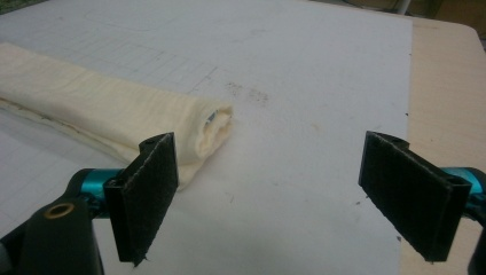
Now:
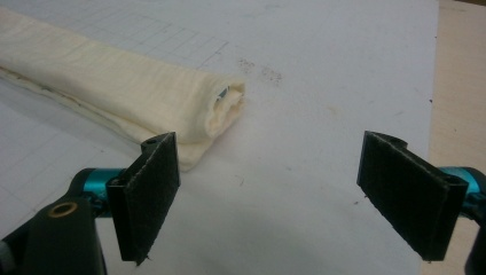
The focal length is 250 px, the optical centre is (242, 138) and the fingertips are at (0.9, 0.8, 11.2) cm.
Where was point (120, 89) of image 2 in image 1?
[117, 116]
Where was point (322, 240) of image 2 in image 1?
[309, 249]
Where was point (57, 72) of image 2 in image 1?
[57, 102]
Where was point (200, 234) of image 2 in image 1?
[191, 249]
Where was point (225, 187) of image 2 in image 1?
[215, 204]
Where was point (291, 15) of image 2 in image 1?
[276, 38]
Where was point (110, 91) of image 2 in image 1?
[107, 118]
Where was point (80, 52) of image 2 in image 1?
[79, 82]
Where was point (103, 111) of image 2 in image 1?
[101, 137]
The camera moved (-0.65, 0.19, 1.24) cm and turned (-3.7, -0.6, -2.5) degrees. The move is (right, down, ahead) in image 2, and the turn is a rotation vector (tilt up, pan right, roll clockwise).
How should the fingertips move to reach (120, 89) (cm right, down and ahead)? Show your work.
Match in image 1: (117, 116)
Lens distortion: small
Without the rotation = (117, 116) rotated by (3.7, 0.6, 2.5) degrees = (121, 94)
Disparity in y = 94 - 89 = 5 px, too small to triangulate
Estimated depth ~ 18.3 cm
Right of the camera = (x - centre x) * depth / focal length = (120 - 242) * 18.3 / 250 = -8.9 cm
Down from the camera = (y - centre y) * depth / focal length = (89 - 138) * 18.3 / 250 = -3.6 cm
From the fingertips = (right, down, depth) - fingertips = (-8.9, -3.6, 18.3) - (0.9, 0.8, 11.2) = (-9.8, -4.4, 7.1) cm
Would closing now pinch that exact spot? no
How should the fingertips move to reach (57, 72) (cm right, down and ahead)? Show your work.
Match in image 1: (57, 102)
Lens distortion: small
Without the rotation = (57, 102) rotated by (3.7, 0.6, 2.5) degrees = (61, 78)
Disparity in y = 78 - 72 = 6 px, too small to triangulate
Estimated depth ~ 18.6 cm
Right of the camera = (x - centre x) * depth / focal length = (57 - 242) * 18.6 / 250 = -13.8 cm
Down from the camera = (y - centre y) * depth / focal length = (72 - 138) * 18.6 / 250 = -4.9 cm
From the fingertips = (right, down, depth) - fingertips = (-13.8, -4.9, 18.6) - (0.9, 0.8, 11.2) = (-14.7, -5.7, 7.4) cm
Would closing now pinch that exact spot? no
